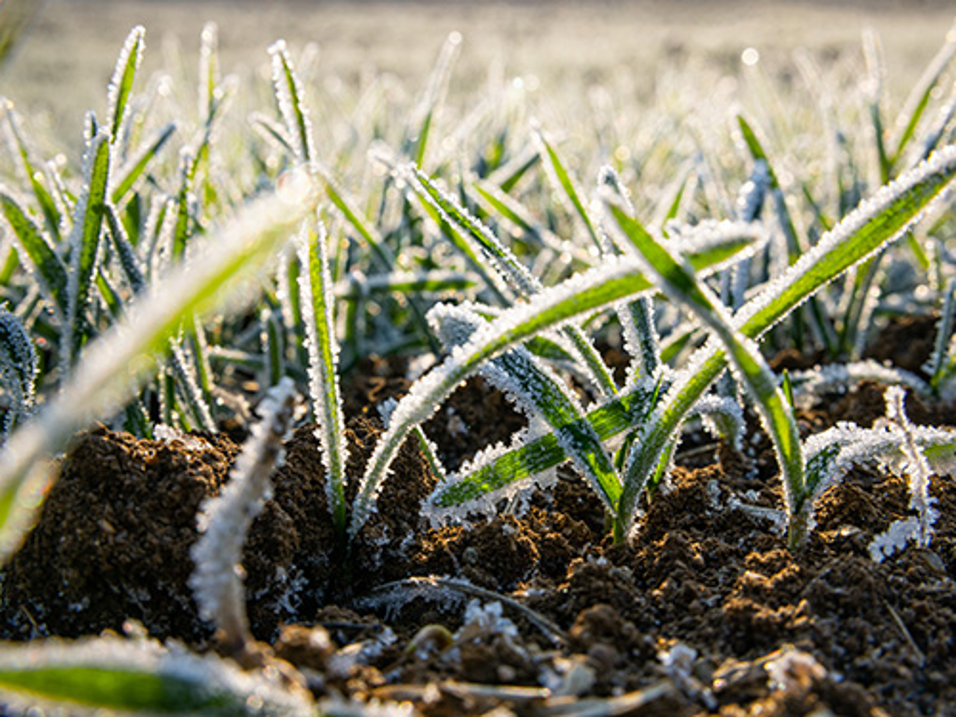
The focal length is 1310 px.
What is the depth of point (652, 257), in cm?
16.3
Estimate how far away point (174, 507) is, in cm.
18.4
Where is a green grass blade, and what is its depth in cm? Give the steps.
Location: (496, 343)
Edges: (350, 526), (752, 239)
Span in the image = sqrt((752 - 350)^2 + (526 - 239)^2) = 494 px
Actual span: about 6.5 cm
Depth = focal length * actual span / span in the image = 1310 * 6.5 / 494 = 17.2 cm
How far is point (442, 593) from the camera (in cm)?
18.9
